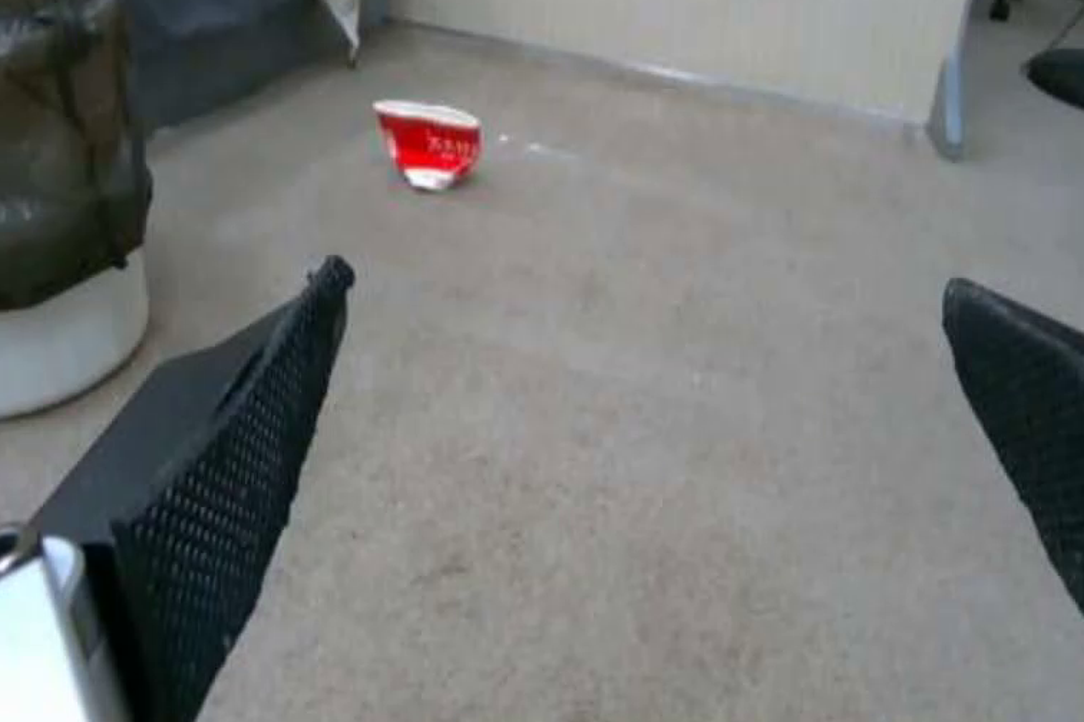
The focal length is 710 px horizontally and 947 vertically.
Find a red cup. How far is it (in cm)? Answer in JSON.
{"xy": [429, 141], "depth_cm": 100.0}
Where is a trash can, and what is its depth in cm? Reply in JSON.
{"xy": [13, 184], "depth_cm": 54.8}
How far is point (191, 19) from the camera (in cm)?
104.7
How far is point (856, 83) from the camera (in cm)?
137.8
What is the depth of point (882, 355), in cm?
77.8
